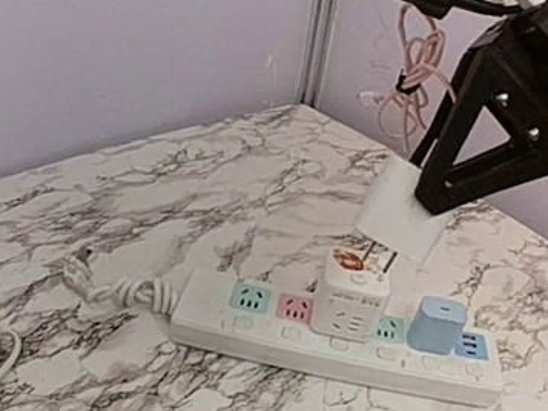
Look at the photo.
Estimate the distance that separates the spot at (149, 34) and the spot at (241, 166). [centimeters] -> Roughly 24cm
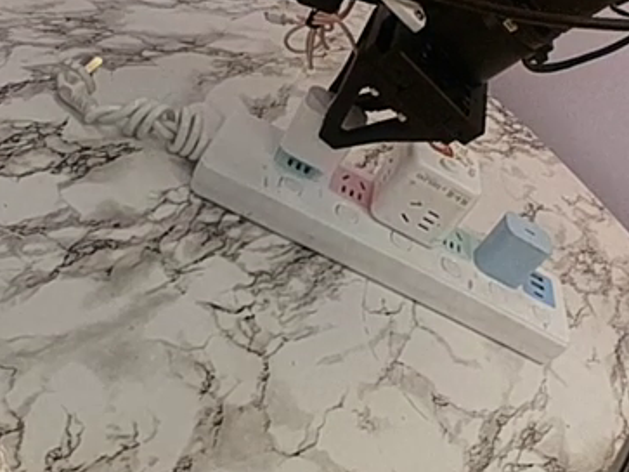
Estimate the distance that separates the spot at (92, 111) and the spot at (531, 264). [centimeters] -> Roughly 33cm
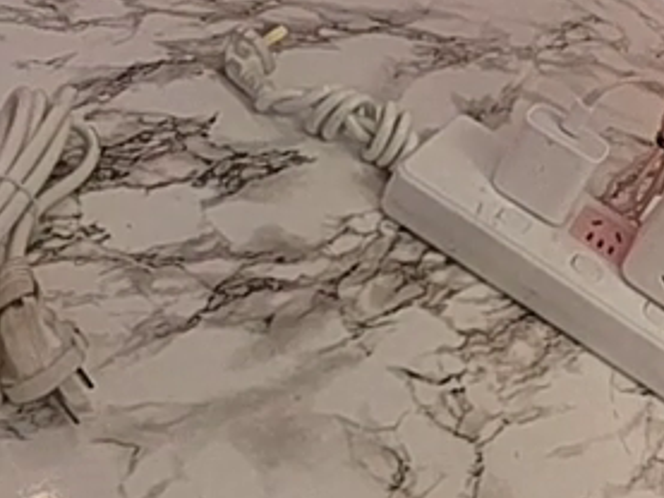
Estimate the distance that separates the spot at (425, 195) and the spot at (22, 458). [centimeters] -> Roughly 22cm
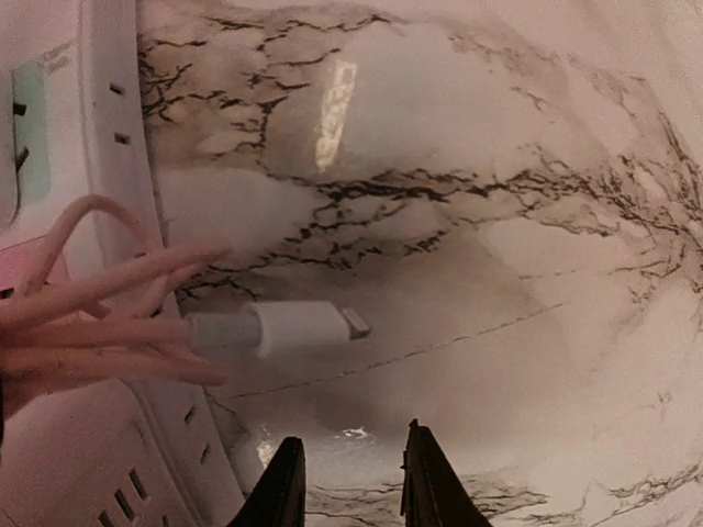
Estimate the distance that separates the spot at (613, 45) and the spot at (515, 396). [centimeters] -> Roughly 13cm
